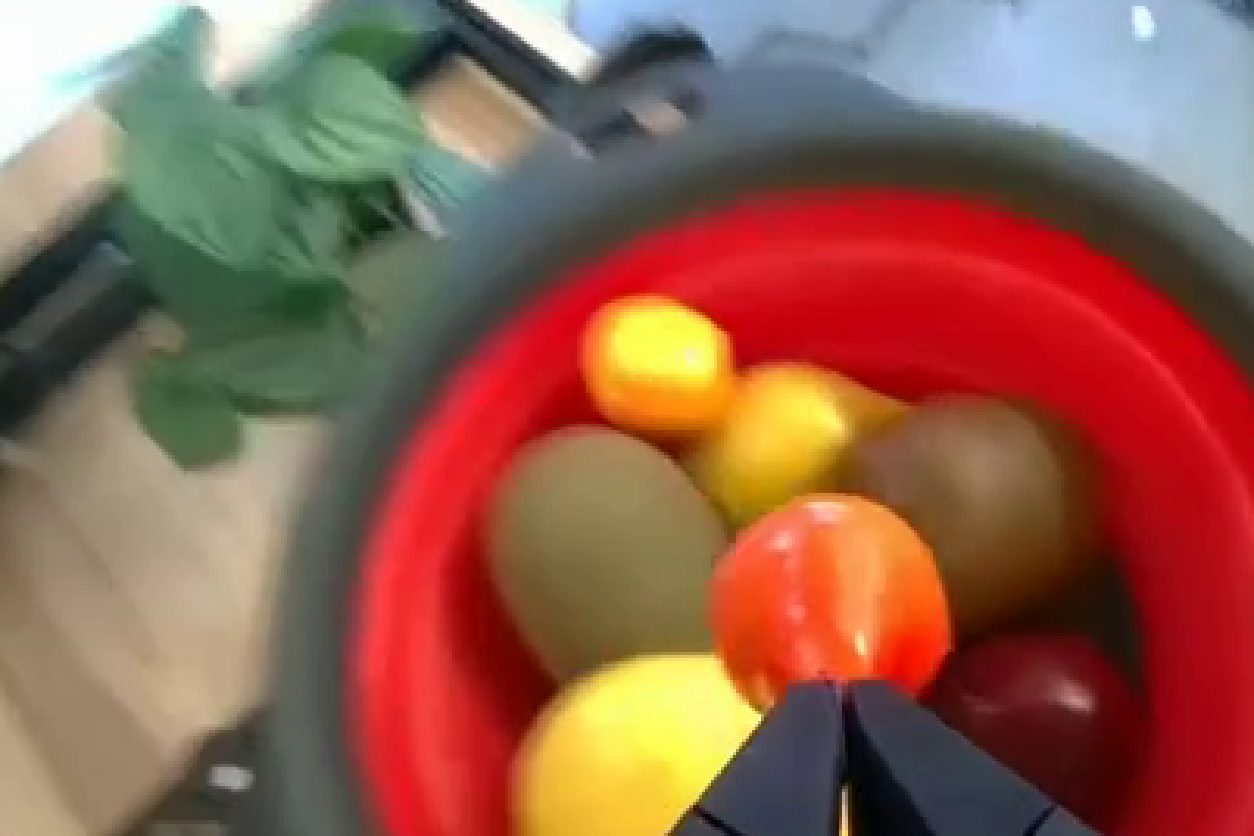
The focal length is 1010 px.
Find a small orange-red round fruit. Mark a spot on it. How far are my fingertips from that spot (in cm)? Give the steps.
Where the fingertips would meet: pixel (854, 716), depth: about 10.9 cm
Small orange-red round fruit: pixel (656, 344), depth: about 21.5 cm
Ahead = object depth - fingertip depth = 21.5 - 10.9 = 10.6 cm
Right of the fingertips: about -3.2 cm
Down from the fingertips: about -6.1 cm
Distance = sqrt(ahead^2 + right^2 + down^2) = sqrt(10.6^2 + (-3.2)^2 + (-6.1)^2) = 12.6 cm
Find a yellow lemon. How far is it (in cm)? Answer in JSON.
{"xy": [628, 747], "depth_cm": 17.7}
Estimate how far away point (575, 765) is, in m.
0.179
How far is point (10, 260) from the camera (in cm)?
53.4
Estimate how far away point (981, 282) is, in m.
0.215
